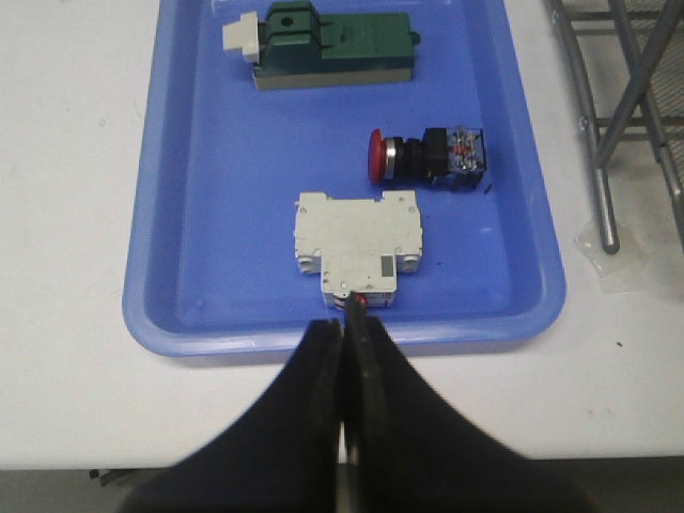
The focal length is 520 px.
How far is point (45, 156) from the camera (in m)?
0.39
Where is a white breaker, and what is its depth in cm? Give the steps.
Pixel: (359, 244)
Opposite edges: (295, 250), (422, 247)
Apparent size = √((422 - 295)² + (250 - 247)²) = 127 px
Physical size ≈ 7.5 cm
Distance from the camera = focal length × physical size / apparent size = 520 × 7.5 / 127 = 30.7 cm
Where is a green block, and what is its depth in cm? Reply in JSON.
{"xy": [332, 48], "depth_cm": 37.8}
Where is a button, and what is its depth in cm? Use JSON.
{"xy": [426, 156], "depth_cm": 34.2}
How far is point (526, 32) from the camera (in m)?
0.42
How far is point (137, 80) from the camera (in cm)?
41.1
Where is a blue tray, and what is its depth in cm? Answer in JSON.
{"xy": [215, 181], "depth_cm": 37.1}
